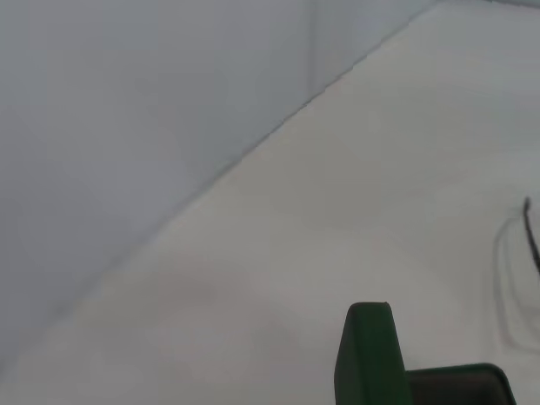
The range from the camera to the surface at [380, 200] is 17.8 inches.
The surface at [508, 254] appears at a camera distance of 15.5 inches.
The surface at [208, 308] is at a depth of 14.8 inches.
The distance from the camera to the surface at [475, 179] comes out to 18.3 inches.
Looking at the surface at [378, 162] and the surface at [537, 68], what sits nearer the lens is the surface at [378, 162].
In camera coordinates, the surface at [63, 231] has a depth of 13.8 inches.
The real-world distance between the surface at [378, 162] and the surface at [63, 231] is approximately 11.1 inches.
